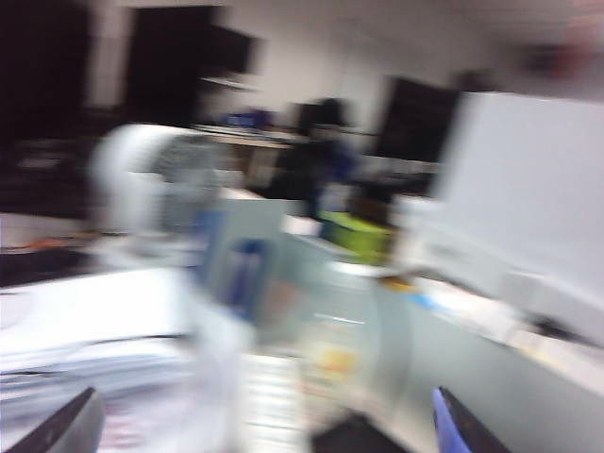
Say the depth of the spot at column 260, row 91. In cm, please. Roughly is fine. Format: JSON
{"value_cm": 424}
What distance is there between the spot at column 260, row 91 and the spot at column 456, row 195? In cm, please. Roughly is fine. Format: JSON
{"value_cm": 377}
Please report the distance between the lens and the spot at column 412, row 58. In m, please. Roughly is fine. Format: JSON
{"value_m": 5.02}
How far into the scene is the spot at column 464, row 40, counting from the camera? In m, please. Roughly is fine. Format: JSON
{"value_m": 5.22}
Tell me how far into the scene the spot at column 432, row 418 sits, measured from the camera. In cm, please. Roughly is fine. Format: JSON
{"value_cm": 9}
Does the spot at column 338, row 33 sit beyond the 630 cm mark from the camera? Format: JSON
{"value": false}
